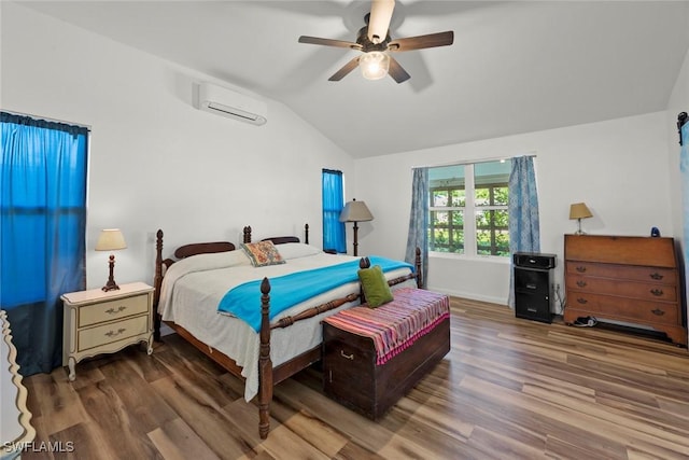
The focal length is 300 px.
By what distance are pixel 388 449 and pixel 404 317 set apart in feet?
2.69

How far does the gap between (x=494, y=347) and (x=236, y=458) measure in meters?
2.49

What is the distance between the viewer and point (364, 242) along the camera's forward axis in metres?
5.89

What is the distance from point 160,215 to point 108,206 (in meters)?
0.47

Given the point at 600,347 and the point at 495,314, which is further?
the point at 495,314

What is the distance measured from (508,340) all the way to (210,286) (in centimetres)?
299

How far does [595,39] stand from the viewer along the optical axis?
2.61 m

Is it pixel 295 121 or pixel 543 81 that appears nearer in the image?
pixel 543 81

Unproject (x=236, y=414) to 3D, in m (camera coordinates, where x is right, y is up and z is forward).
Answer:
(-0.74, -1.25, 2.03)

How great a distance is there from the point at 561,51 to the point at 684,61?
1.03 meters

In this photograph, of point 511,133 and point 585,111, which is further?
point 511,133

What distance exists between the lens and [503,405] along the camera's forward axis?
2.09 m

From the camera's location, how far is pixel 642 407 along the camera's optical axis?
2051mm

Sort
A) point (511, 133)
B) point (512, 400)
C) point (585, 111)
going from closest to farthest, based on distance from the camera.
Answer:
1. point (512, 400)
2. point (585, 111)
3. point (511, 133)

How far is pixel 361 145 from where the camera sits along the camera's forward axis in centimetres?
532

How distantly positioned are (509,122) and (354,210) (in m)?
2.56

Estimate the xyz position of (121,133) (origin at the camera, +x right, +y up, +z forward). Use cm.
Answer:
(-224, 97, 299)

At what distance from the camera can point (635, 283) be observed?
3139mm

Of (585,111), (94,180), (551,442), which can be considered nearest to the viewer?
(551,442)

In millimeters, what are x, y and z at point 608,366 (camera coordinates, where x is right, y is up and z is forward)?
(2293, -1186, 2588)

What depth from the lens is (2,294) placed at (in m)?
2.39

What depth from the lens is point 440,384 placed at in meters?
2.38

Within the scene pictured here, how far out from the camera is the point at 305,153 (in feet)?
15.9
